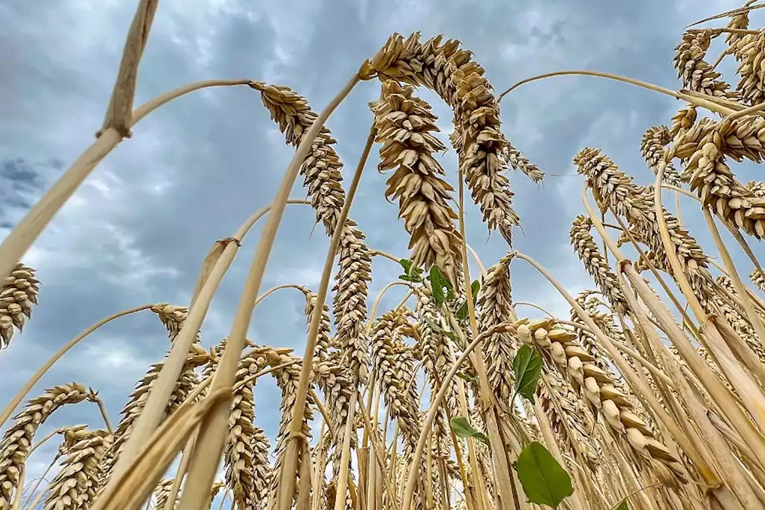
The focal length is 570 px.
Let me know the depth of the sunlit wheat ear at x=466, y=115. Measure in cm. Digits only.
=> 19.2
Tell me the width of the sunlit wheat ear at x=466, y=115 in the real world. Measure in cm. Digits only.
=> 1.7
